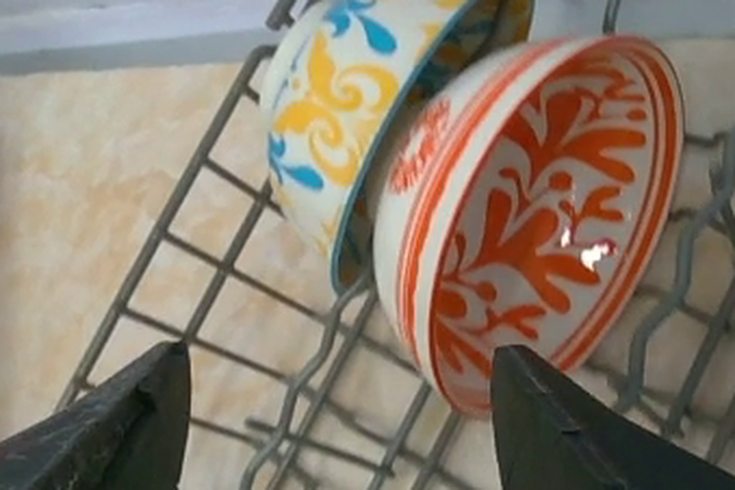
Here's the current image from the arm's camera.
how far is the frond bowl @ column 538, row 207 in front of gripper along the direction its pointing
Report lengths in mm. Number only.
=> 114
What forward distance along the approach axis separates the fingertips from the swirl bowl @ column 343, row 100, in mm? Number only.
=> 102
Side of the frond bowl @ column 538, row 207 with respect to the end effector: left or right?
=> right
